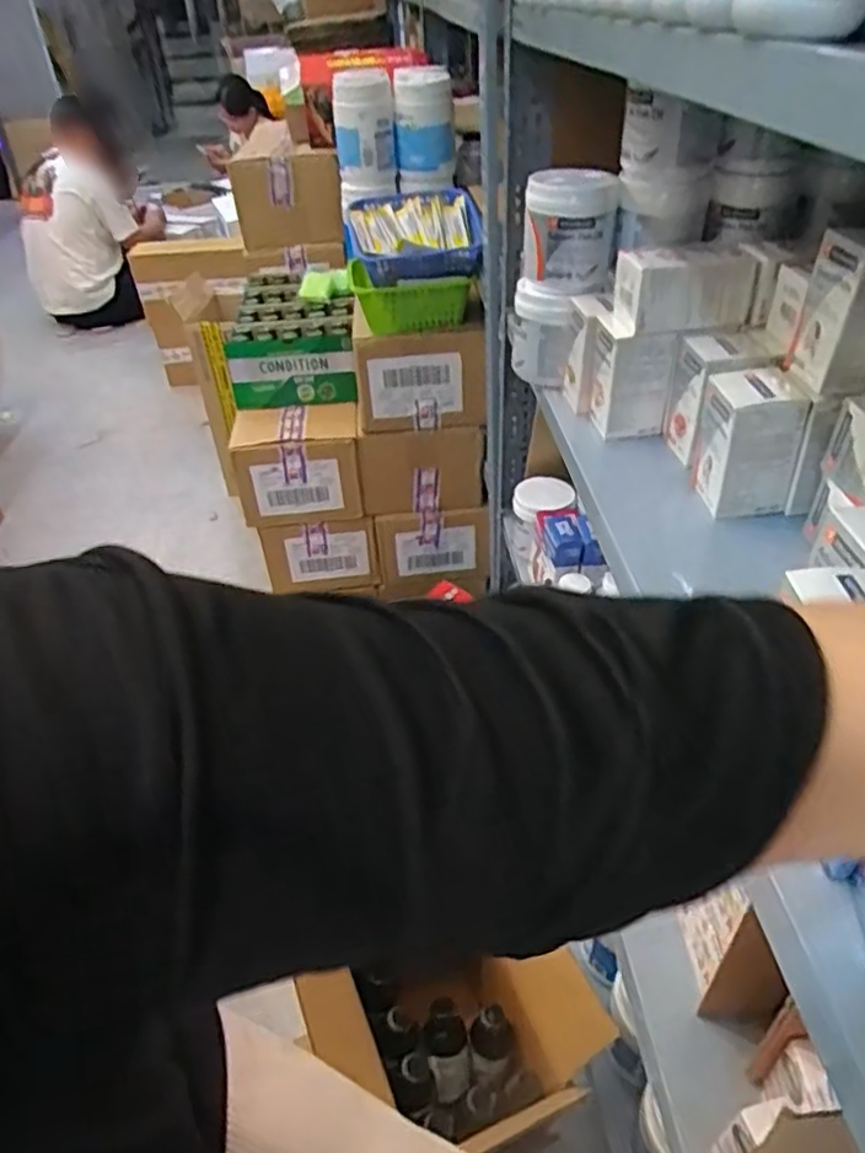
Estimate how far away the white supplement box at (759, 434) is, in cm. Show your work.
Opposite edges: (752, 369), (752, 517)
True span: about 11.6 cm
Apparent span = 517 - 369 = 148 px
Focal length: about 740 px
Distance = focal length * true span / apparent span = 740 * 11.6 / 148 = 58.0 cm
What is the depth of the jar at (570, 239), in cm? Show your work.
Opposite edges: (569, 168), (569, 295)
True span: about 12.6 cm
Apparent span = 295 - 168 = 127 px
Distance = focal length * true span / apparent span = 740 * 12.6 / 127 = 73.4 cm
